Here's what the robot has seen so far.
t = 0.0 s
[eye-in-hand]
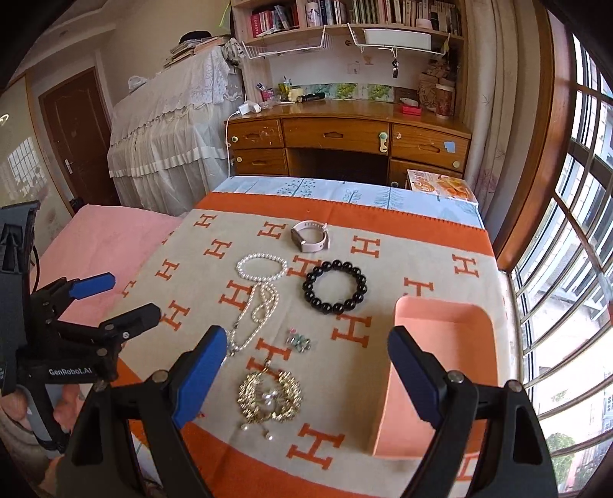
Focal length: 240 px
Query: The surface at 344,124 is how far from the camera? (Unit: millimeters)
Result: roughly 857 mm
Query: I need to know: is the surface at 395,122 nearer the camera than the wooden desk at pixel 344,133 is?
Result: yes
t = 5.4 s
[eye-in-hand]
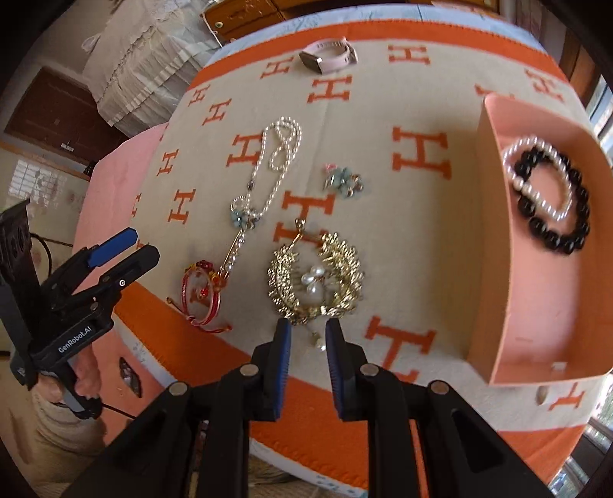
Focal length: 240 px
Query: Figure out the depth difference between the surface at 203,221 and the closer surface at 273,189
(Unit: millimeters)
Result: roughly 33 mm
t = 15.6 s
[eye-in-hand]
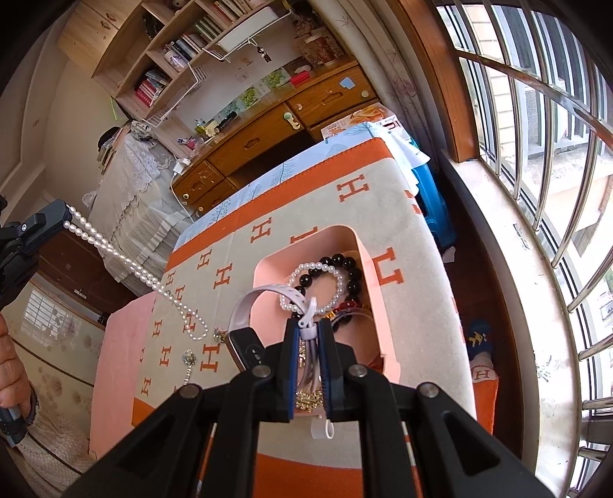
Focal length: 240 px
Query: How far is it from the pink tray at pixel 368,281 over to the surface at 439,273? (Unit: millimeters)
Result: roughly 74 mm
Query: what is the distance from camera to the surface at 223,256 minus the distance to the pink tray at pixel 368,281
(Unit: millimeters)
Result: roughly 254 mm
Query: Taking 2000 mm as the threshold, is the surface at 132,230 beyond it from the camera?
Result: no
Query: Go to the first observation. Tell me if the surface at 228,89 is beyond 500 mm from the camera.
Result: yes
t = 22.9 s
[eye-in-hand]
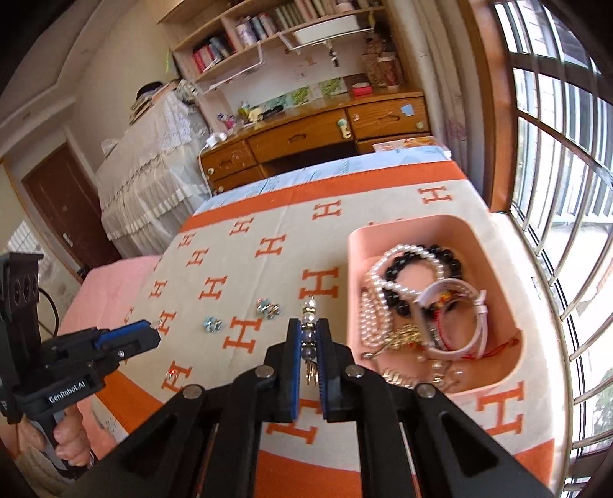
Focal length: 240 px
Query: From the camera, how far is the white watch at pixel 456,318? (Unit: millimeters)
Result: roughly 177 mm
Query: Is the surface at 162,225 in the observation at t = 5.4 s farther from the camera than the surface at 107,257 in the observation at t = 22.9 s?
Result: no
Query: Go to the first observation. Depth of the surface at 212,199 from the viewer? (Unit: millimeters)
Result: roughly 545 mm
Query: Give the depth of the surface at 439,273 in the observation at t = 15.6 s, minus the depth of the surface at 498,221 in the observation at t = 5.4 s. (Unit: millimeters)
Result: 102 mm
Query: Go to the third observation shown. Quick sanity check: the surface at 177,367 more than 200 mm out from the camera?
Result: yes
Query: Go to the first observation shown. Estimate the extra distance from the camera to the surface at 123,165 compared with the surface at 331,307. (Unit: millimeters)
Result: roughly 1118 mm
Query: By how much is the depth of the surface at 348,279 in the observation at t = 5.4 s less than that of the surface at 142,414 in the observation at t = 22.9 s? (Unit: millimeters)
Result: 54 mm
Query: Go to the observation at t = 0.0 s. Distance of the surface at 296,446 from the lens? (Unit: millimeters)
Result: roughly 190 mm
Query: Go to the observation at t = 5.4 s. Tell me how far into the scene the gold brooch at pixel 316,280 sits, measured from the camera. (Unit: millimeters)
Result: roughly 167 mm
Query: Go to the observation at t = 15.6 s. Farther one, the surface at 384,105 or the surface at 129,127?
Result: the surface at 129,127
